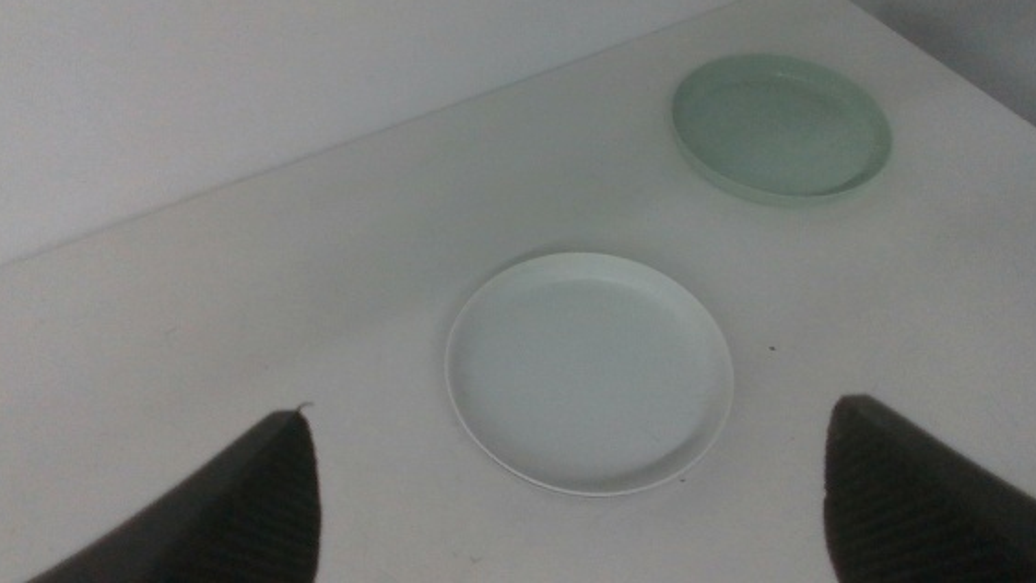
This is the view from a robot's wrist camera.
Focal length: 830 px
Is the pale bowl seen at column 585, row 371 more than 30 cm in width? no
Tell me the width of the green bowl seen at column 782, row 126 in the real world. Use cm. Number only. 18.0
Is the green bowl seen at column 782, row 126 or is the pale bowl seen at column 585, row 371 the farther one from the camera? green bowl
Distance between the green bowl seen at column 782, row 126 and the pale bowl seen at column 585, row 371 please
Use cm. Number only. 30.7
